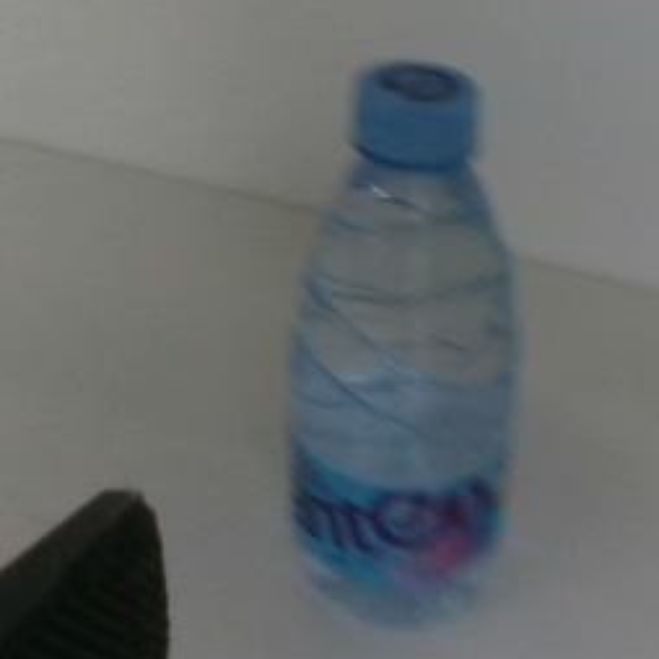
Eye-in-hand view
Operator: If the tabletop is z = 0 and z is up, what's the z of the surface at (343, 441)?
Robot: 7.1 cm
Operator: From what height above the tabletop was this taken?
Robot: 29.2 cm
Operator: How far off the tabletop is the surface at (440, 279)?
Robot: 12.3 cm
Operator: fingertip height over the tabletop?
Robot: 20.3 cm
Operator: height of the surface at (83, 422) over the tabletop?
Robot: 0.0 cm
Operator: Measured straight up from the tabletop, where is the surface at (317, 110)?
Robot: 5.3 cm
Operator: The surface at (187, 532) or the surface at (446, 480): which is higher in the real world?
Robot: the surface at (446, 480)
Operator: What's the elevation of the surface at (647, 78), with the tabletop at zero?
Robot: 10.2 cm
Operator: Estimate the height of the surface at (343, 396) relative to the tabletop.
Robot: 8.5 cm
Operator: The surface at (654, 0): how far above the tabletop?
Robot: 13.5 cm
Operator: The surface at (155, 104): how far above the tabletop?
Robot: 3.7 cm
